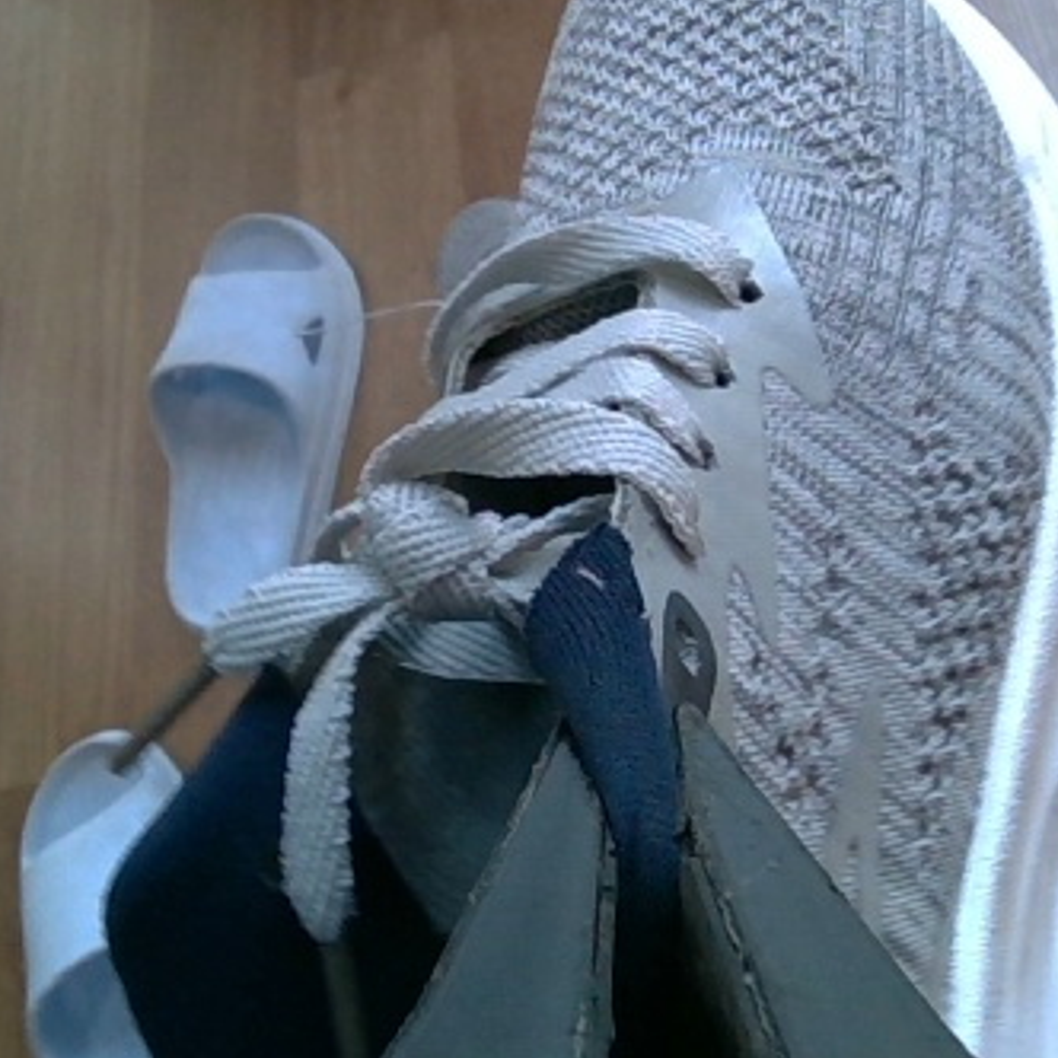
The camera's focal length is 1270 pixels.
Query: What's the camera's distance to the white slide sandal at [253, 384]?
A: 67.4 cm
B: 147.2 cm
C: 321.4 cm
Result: A
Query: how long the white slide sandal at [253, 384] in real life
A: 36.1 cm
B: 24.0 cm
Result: B
